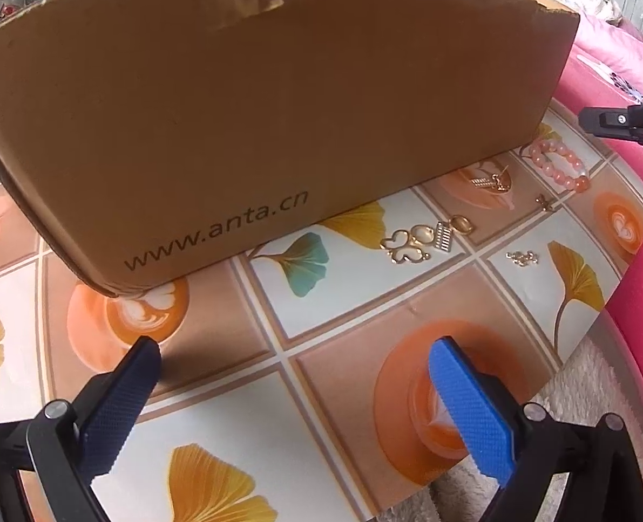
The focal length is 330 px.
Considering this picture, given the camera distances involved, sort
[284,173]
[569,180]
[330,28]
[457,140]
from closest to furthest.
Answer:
[330,28], [284,173], [457,140], [569,180]

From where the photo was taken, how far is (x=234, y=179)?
10.6cm

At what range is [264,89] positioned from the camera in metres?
0.08

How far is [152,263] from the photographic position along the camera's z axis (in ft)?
0.38

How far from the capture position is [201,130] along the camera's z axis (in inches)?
3.31

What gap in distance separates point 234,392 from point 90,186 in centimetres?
8.3

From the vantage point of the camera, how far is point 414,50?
96mm

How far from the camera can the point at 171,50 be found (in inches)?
2.39

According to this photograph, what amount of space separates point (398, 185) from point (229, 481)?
15.0 centimetres

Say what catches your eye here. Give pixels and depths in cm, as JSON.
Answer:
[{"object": "pendant", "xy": [490, 181], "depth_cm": 18.2}, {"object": "patterned tablecloth", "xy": [344, 313], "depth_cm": 12.9}, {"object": "cardboard box", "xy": [264, 103], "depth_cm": 8.8}]

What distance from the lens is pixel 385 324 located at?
128 millimetres

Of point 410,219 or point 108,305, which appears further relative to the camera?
point 410,219

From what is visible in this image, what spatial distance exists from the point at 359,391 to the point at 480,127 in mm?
149

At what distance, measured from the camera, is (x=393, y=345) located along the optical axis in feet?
0.40

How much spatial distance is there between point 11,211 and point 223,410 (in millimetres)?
193

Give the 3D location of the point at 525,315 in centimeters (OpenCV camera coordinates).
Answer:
(9.5, 2.6, 13.3)

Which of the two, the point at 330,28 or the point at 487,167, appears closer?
the point at 330,28

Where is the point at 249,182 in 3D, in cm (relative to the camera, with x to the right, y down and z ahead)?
(-2.5, -2.7, 11.0)
